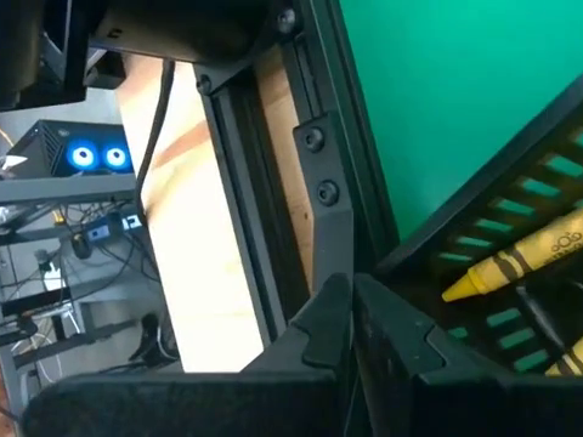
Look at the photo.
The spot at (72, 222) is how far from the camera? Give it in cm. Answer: About 190.7 centimeters.
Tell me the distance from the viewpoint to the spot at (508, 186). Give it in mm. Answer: About 87 millimeters from the camera.
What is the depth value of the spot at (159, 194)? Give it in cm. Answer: It's about 26.4 centimeters away.
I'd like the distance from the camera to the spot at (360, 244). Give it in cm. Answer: Roughly 13.1 centimeters from the viewpoint.
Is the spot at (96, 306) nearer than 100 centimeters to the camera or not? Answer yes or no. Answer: no
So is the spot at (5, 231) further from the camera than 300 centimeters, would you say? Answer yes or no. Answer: no
